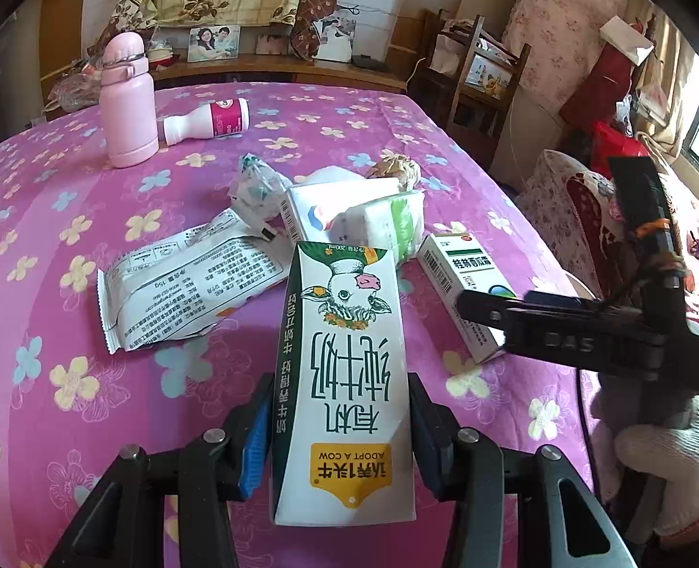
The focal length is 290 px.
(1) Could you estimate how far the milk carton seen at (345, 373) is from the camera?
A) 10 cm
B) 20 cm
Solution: A
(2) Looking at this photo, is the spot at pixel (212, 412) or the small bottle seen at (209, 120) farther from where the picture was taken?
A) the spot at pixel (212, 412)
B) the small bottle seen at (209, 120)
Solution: B
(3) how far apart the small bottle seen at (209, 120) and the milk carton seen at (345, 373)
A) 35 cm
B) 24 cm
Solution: A
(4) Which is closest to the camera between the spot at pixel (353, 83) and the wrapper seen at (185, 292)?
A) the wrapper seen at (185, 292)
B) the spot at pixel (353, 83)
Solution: A
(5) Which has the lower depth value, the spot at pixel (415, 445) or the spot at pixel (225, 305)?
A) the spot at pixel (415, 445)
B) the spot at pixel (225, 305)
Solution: A
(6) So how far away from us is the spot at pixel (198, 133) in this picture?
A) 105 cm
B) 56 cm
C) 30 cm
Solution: C
